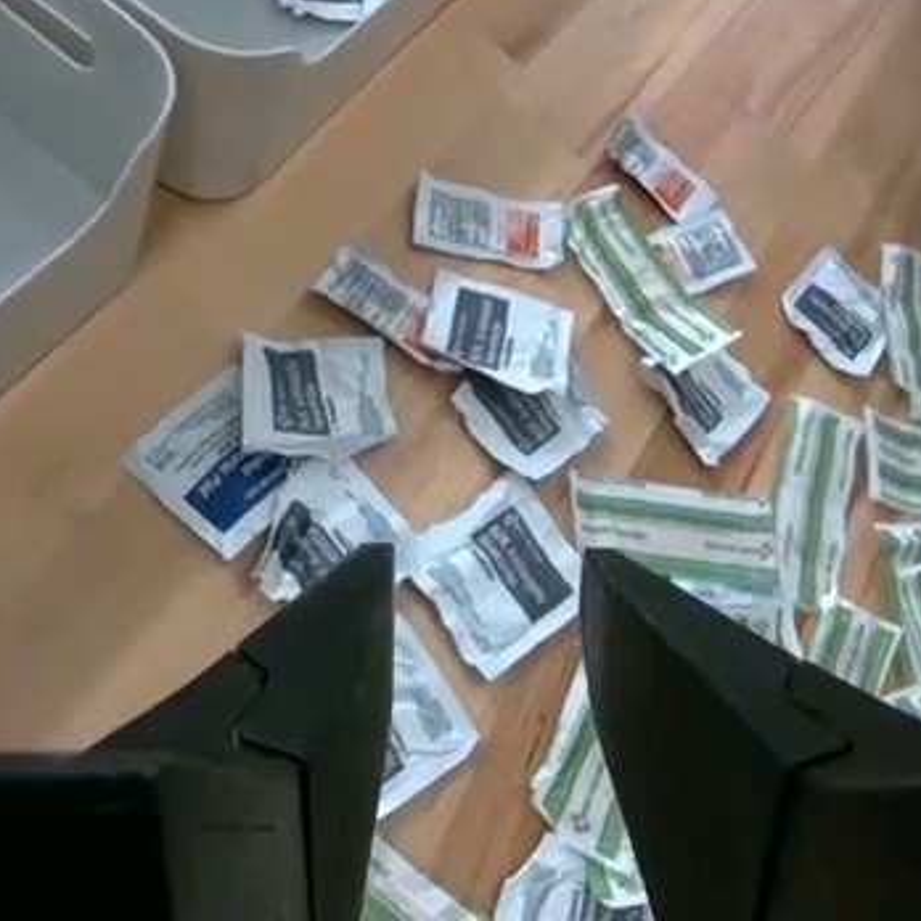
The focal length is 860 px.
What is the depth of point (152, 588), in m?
0.259
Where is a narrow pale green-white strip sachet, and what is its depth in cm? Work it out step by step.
Location: (668, 324)
Edges: (575, 205), (703, 357)
Span in pixels = √((703 − 575)² + (357 − 205)²) = 199 px
Actual span ≈ 8.3 cm
Distance = focal length × actual span / span in pixels = 860 × 8.3 / 199 = 35.9 cm
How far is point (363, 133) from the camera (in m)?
0.344
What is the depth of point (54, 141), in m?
0.288
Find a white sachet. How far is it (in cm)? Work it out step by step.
Location: (316, 382)
Edges: (245, 396), (388, 399)
Span in pixels = √((388 − 245)² + (399 − 396)²) = 143 px
Actual span ≈ 5.0 cm
Distance = focal length × actual span / span in pixels = 860 × 5.0 / 143 = 30.1 cm
